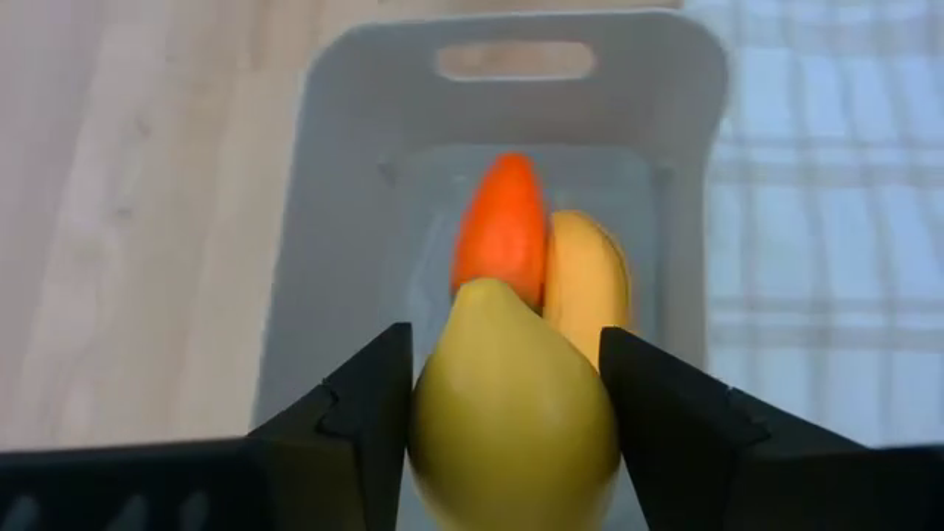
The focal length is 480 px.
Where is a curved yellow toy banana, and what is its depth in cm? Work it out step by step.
Pixel: (586, 280)
Edges: (546, 284), (630, 293)
Size in the image = √((630 − 546)² + (293 − 284)²) = 84 px
True size ≈ 3.2 cm
Depth = focal length × true size ÷ size in the image = 480 × 3.2 ÷ 84 = 18.3 cm
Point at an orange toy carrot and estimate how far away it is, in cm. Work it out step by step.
Pixel: (496, 229)
Edges: (461, 221), (547, 233)
Size in the image = √((547 − 461)² + (233 − 221)²) = 87 px
True size ≈ 3.5 cm
Depth = focal length × true size ÷ size in the image = 480 × 3.5 ÷ 87 = 19.3 cm
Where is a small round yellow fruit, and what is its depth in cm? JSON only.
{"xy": [508, 421], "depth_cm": 9.1}
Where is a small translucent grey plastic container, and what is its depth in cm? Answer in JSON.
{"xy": [347, 221], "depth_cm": 19.8}
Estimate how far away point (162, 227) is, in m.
0.246
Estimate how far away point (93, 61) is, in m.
0.273
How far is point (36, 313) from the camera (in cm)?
24.8
